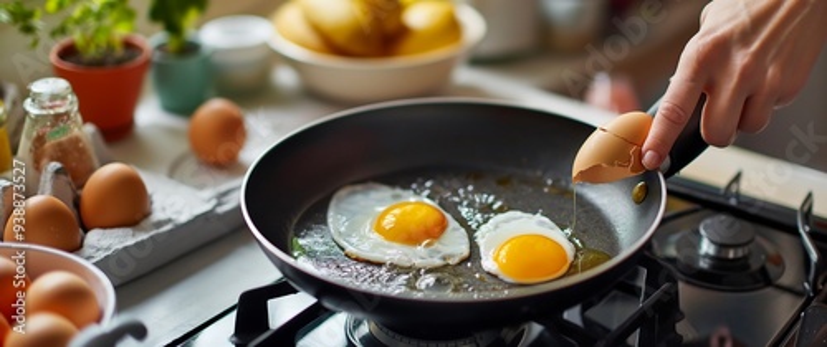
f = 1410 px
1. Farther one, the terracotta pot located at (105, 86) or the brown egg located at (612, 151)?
terracotta pot
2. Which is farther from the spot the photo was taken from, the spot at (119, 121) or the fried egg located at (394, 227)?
spot at (119, 121)
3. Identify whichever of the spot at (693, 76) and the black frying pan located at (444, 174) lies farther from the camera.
black frying pan located at (444, 174)
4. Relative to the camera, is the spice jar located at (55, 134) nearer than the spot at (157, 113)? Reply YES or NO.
YES
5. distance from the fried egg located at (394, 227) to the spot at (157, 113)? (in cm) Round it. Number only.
33
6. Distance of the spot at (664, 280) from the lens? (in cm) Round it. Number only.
92
